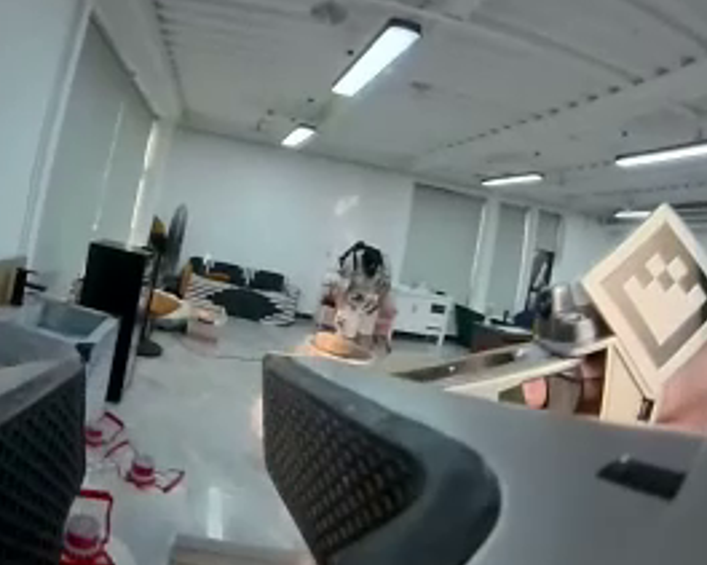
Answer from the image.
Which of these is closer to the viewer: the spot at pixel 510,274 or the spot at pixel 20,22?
spot at pixel 20,22
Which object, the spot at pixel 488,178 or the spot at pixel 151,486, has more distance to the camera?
spot at pixel 488,178
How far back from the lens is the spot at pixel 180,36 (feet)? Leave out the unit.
9.4
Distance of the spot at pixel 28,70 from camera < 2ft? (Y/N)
N
